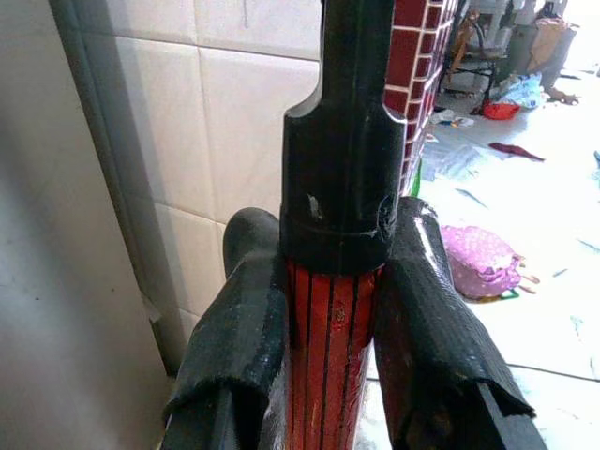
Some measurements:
From where the picture was taken, point (98, 57) is about 506 millimeters away.
Between point (194, 230) and point (125, 184), the distance is 139 millimeters.
The segment joining point (98, 57) and point (236, 261) has a length of 540 millimeters.
The camera sees point (125, 184) at a depth of 620 millimeters.
